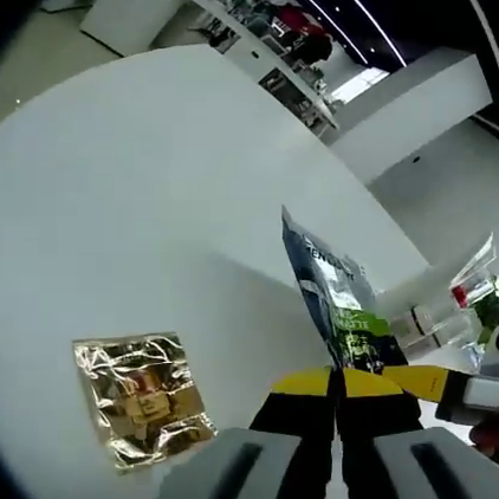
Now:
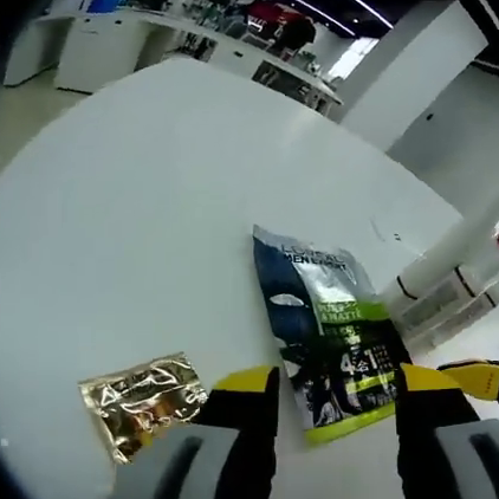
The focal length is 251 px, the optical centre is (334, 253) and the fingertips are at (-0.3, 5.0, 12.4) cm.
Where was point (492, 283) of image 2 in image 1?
[440, 326]
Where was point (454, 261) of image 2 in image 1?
[411, 302]
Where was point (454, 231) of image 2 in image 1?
[417, 274]
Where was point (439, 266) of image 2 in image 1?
[397, 303]
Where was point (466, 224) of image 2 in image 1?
[430, 270]
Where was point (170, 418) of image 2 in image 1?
[155, 390]
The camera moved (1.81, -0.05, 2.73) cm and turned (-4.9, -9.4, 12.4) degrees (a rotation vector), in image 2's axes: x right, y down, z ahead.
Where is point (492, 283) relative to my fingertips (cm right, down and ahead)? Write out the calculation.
Match in image 1: (440, 326)
Lens distortion: too large to triangulate
Depth: about 16.2 cm
Right of the camera: about 12.0 cm
Down from the camera: about 2.2 cm
Offset = (right, down, depth) - fingertips = (12.0, 2.2, 16.2) - (-0.3, 5.0, 12.4) = (12.3, -2.8, 3.8) cm
Would the fingertips close on that exact spot? no
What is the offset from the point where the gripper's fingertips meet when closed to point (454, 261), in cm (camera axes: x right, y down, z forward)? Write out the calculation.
Match in image 1: (411, 302)
Lens distortion: too large to triangulate
Depth: about 17.5 cm
Right of the camera: about 9.2 cm
Down from the camera: about 0.6 cm
Offset = (right, down, depth) - fingertips = (9.2, 0.6, 17.5) - (-0.3, 5.0, 12.4) = (9.5, -4.4, 5.1) cm
Would the fingertips close on that exact spot? no
